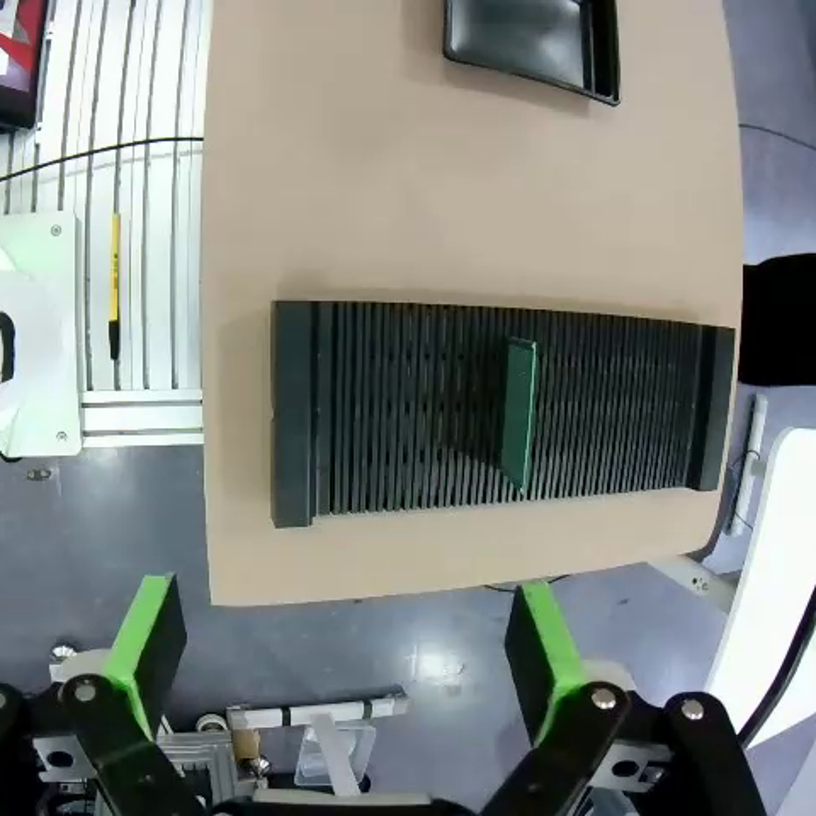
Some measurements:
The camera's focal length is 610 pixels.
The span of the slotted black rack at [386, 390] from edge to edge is 17.4 cm.
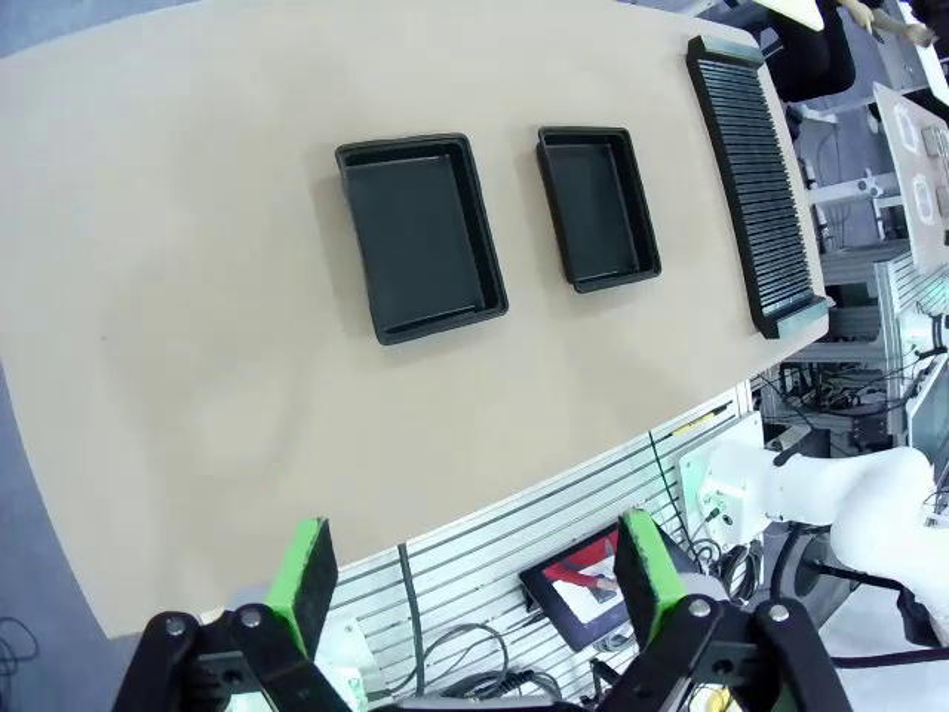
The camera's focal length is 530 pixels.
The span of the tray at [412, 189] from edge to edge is 12.7 cm.
